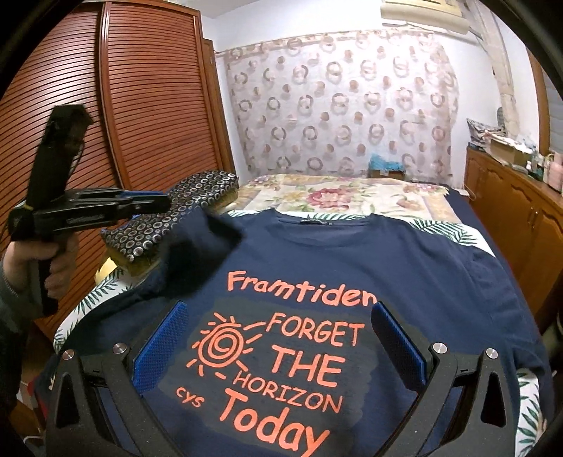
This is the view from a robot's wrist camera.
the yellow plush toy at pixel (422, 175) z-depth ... not in view
depth at the bed at pixel (337, 196) ... 1.125 meters
deeper object, pixel (435, 128) vs pixel (143, 135) ... pixel (435, 128)
pixel of the navy T-shirt ... (352, 253)
